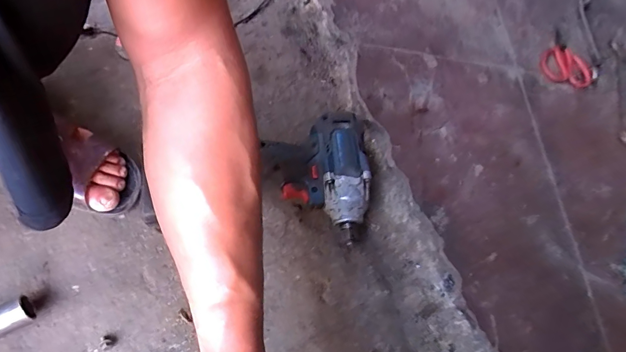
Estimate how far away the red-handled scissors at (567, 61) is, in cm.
58.8
